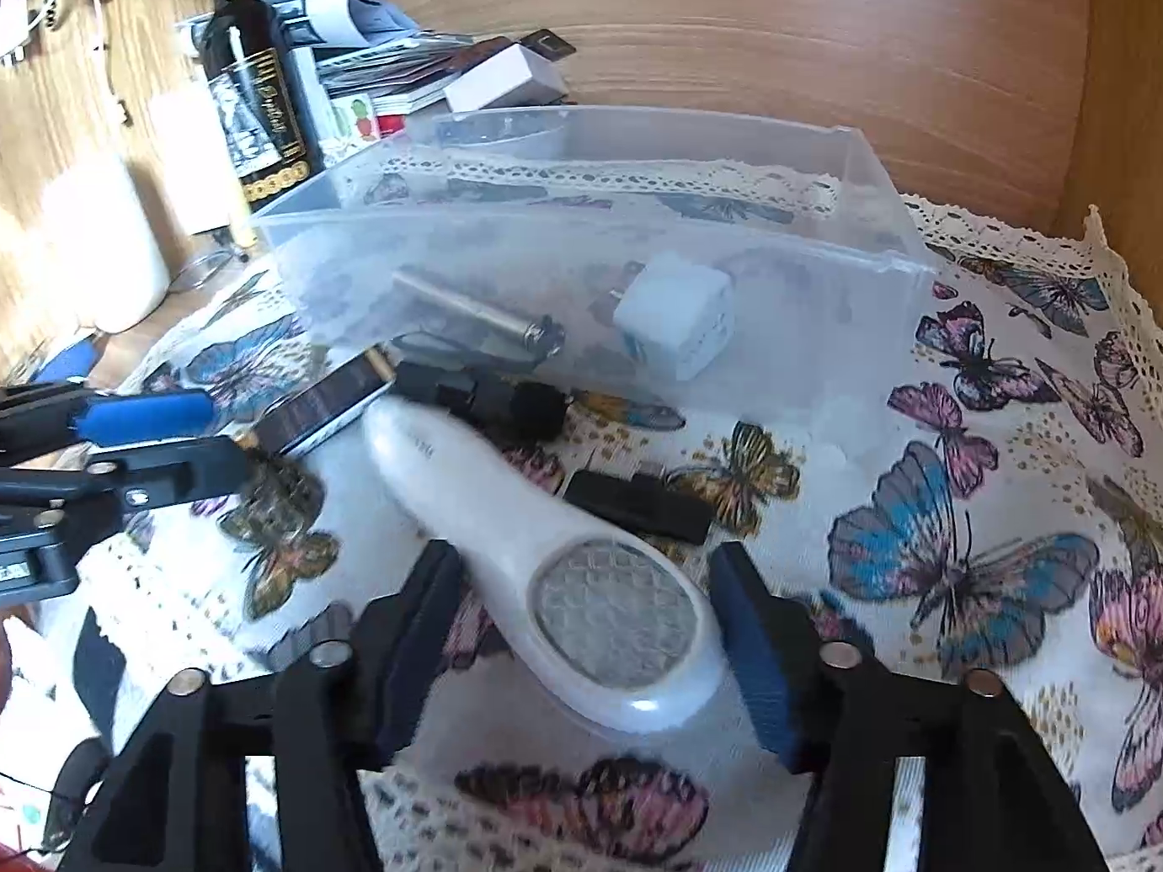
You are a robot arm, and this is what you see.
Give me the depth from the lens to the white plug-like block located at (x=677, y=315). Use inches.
The camera is separated from the white plug-like block located at (x=677, y=315) by 6.0 inches.

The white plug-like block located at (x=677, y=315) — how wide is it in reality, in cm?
To grasp the white plug-like block located at (x=677, y=315), the gripper must open about 3.5 centimeters.

